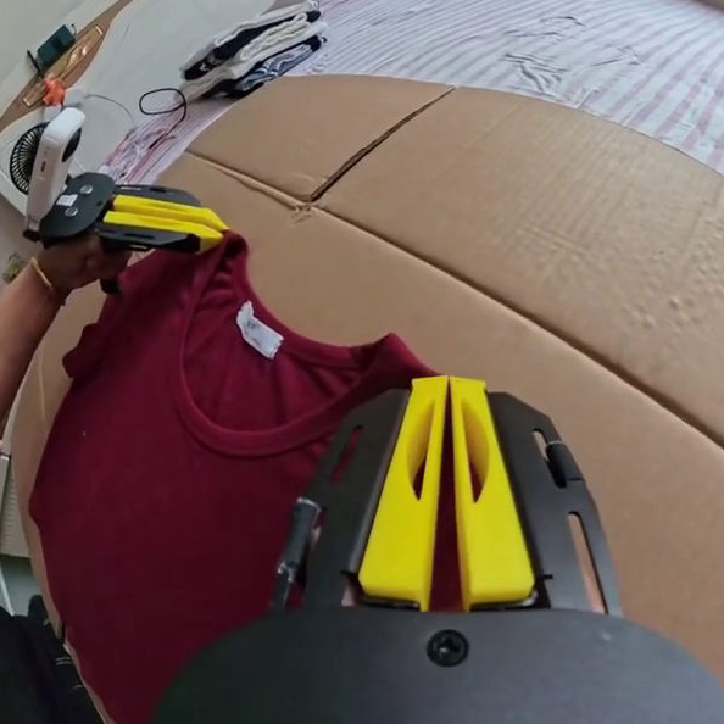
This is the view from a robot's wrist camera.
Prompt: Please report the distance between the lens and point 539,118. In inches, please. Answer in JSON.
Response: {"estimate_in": 13.2}

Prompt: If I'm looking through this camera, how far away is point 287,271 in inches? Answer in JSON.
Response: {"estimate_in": 14.9}

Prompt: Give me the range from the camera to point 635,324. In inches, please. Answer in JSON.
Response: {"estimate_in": 8.3}

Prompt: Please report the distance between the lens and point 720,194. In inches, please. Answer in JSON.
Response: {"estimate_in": 8.1}

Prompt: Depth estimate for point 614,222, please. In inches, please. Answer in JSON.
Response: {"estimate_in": 9.8}

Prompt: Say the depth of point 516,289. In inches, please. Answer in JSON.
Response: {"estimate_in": 10.4}

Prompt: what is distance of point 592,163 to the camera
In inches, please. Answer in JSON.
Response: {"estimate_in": 11.1}

